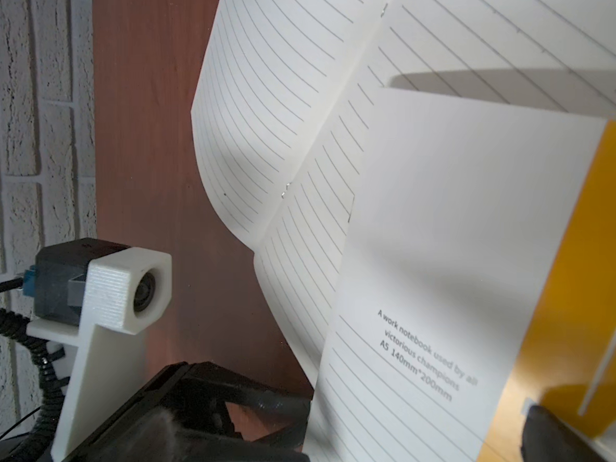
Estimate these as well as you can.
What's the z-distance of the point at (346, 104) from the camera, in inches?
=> roughly 6.1 inches
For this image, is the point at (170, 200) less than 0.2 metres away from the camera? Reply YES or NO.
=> NO
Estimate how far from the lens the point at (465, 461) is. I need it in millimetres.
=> roughly 120 millimetres
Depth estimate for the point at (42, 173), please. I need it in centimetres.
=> roughly 60.1 centimetres
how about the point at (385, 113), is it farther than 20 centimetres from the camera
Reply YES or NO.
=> NO
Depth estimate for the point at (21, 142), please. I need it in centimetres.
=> roughly 57.8 centimetres
